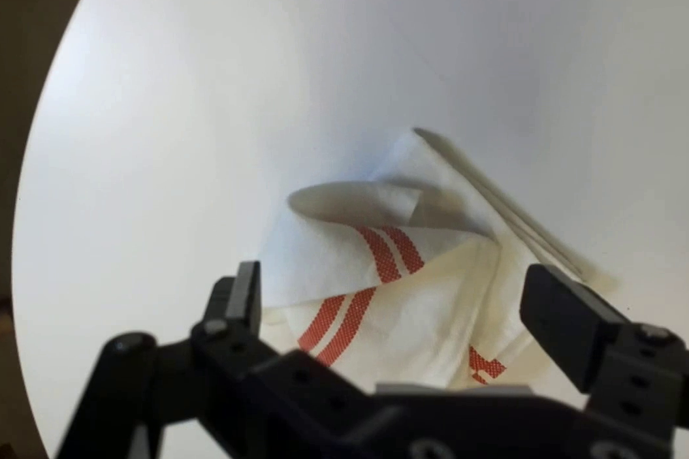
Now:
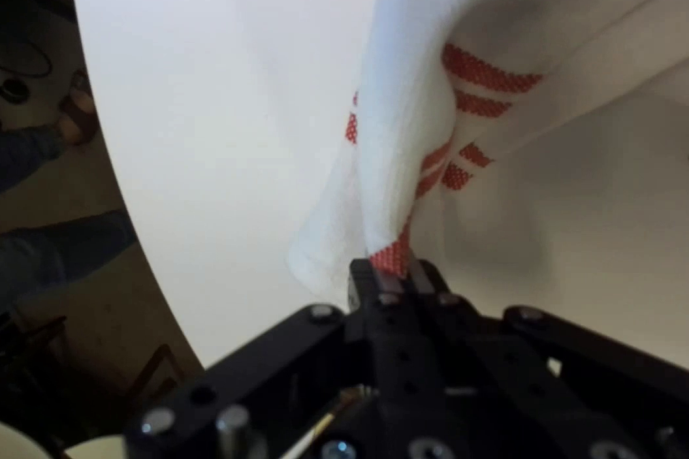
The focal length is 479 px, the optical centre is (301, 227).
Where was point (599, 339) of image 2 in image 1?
on the gripper
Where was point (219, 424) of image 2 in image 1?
on the gripper
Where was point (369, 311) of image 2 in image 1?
on the gripper
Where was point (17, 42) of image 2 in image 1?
out of view
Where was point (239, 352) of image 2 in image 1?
on the gripper
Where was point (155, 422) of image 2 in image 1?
on the gripper
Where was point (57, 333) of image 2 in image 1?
out of view
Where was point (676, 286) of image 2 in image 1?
out of view
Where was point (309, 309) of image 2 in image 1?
on the gripper
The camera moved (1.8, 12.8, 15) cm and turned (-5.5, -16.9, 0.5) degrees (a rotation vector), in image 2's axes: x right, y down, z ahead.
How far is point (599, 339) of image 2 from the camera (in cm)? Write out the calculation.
Same point in image 1: it moves with the camera, so can't triangulate
Depth by eye ≈ 11.2 cm
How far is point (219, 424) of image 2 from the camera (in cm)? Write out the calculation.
Same point in image 1: it moves with the camera, so can't triangulate
Depth by eye ≈ 8.7 cm
